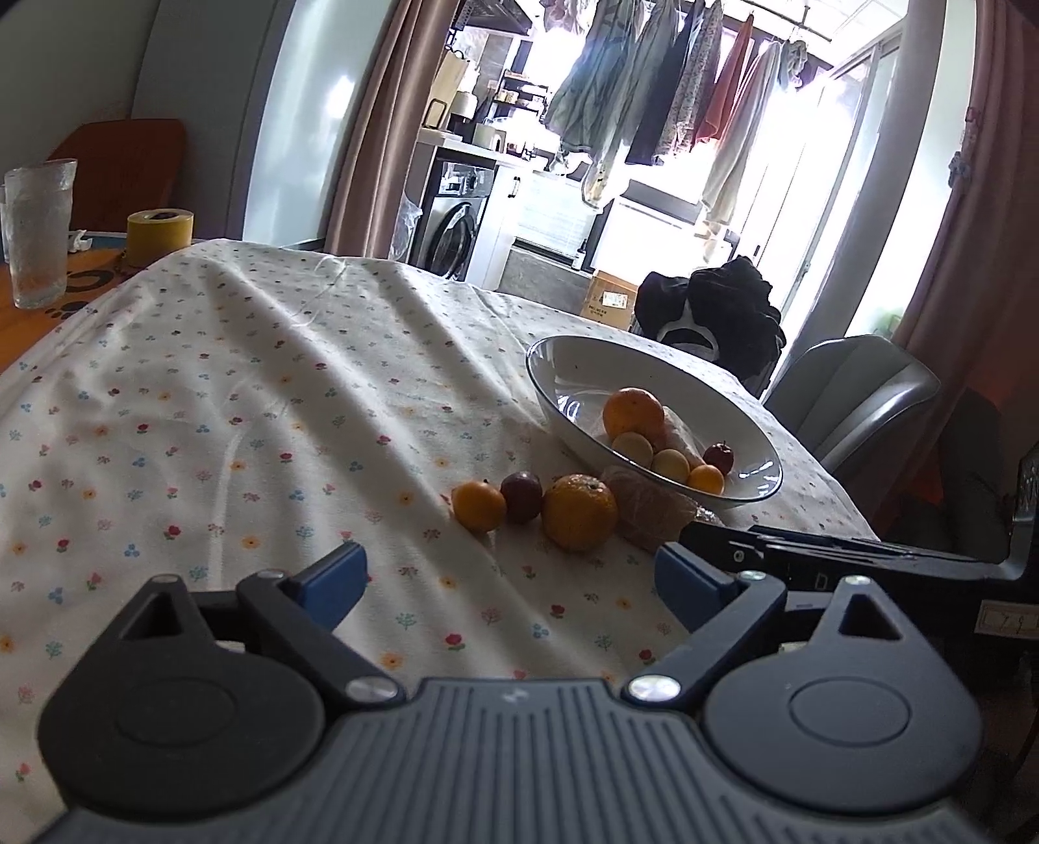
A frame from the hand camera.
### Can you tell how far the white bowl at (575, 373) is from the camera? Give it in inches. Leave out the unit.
14.9

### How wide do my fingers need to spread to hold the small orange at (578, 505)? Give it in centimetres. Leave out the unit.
3.6

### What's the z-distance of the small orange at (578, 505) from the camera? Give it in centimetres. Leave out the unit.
22.2

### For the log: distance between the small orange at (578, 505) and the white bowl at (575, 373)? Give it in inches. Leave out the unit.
7.0

